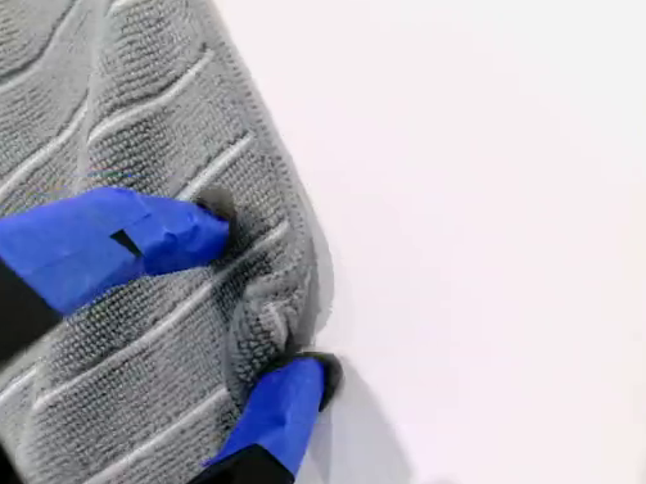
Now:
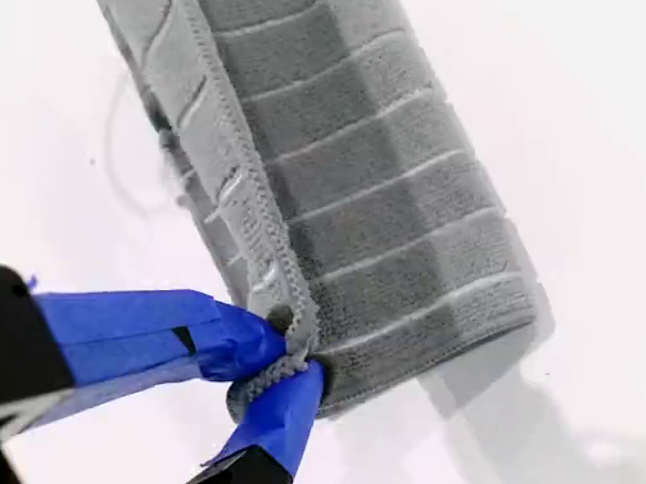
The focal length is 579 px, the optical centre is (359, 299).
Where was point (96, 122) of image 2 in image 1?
out of view
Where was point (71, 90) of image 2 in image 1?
out of view
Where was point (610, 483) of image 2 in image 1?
out of view
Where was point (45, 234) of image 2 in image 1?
out of view
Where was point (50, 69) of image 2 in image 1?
out of view
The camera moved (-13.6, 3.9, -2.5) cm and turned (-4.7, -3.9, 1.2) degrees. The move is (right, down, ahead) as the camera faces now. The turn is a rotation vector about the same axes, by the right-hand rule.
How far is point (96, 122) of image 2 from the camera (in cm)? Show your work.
Same point in image 1: out of view, so can't triangulate
Estimated depth ~ 33.6 cm
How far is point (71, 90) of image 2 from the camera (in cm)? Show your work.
Same point in image 1: out of view, so can't triangulate
Estimated depth ~ 34.4 cm
